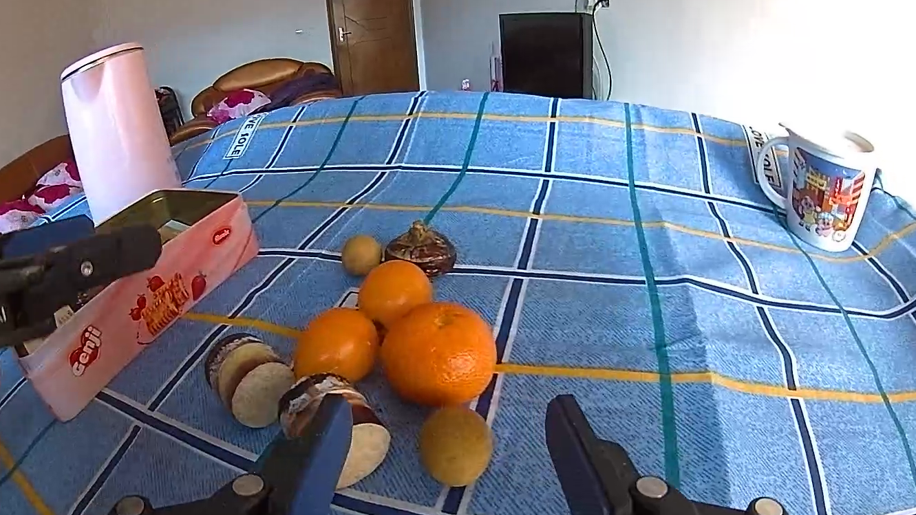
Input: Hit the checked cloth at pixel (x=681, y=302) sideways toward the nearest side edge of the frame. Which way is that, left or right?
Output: right
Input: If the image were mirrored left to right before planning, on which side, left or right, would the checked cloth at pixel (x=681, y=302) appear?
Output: left
